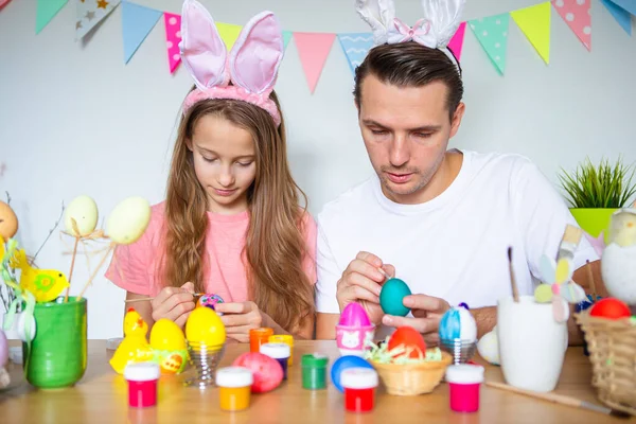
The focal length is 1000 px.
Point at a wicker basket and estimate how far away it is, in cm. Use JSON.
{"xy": [612, 359], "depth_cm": 100.8}
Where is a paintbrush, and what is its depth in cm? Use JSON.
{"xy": [560, 400], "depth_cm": 105.2}
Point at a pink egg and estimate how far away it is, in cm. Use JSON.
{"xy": [261, 371], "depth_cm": 110.0}
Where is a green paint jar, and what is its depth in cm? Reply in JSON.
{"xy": [56, 345], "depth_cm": 111.7}
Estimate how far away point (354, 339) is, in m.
1.20
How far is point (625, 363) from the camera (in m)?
0.99
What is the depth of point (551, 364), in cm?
107.8
